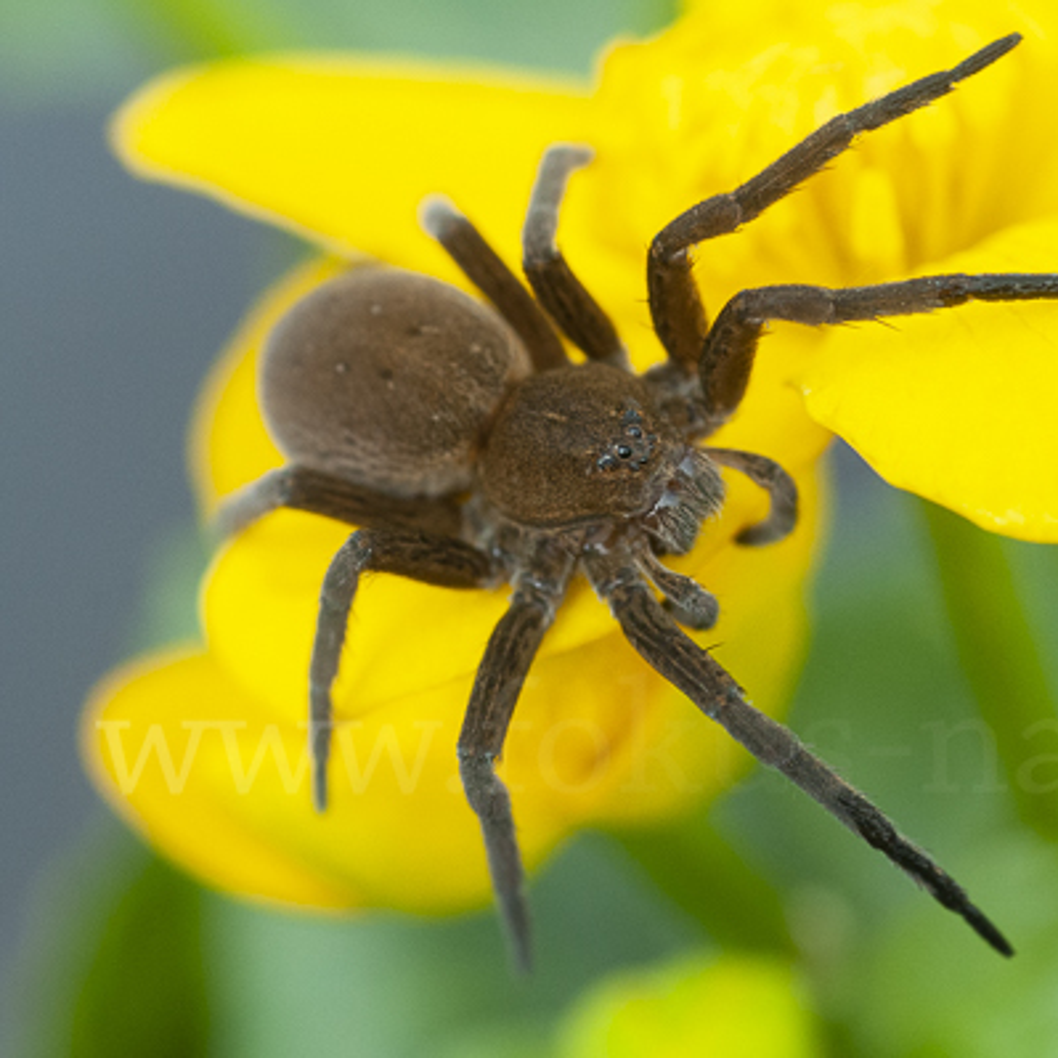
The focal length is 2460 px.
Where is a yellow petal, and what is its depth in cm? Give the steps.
Location: (409, 757)
Edges: (112, 804), (791, 682)
Size in the image = sqrt((791 - 112)**2 + (804 - 682)**2) = 690 px
Actual size ~ 2.1 cm
Depth = focal length * actual size / size in the image = 2460 * 2.1 / 690 = 7.5 cm
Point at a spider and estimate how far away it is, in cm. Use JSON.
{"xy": [571, 457], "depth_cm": 8.6}
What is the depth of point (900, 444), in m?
0.07
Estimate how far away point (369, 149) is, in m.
0.08
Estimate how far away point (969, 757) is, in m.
0.10
